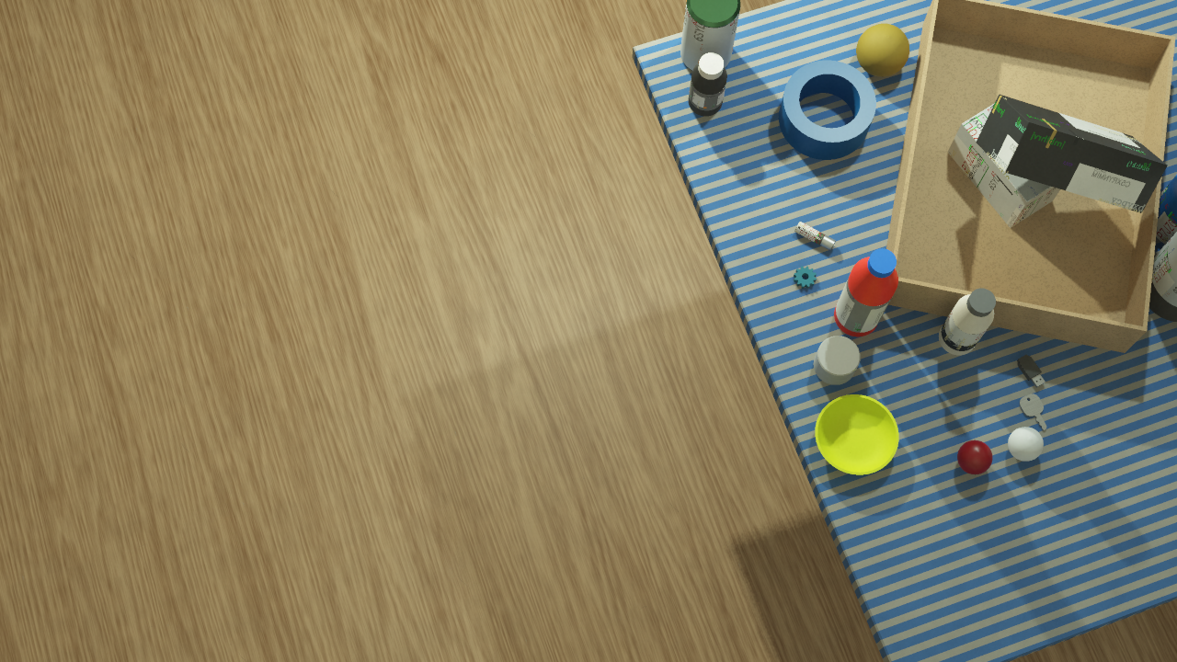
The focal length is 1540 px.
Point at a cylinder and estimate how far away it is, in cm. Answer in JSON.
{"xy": [837, 359], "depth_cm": 180.2}
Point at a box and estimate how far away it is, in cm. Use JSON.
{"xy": [1070, 154], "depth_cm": 173.7}
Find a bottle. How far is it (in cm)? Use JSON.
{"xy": [967, 322], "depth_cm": 175.8}
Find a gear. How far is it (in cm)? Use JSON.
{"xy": [805, 273], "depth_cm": 187.1}
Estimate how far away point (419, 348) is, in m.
2.644
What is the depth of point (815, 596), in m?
2.502
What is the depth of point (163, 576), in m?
2.503
